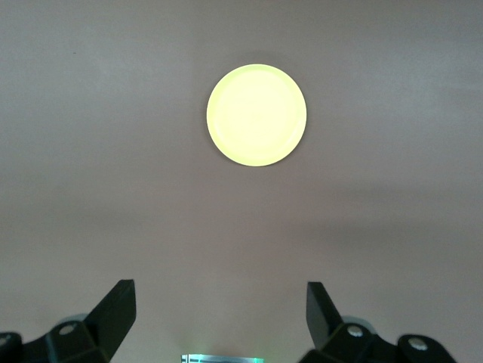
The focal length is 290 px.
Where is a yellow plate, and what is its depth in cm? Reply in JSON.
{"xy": [255, 111], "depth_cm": 55.0}
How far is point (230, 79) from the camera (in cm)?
53.3
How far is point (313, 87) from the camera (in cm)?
54.2
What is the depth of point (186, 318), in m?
0.654
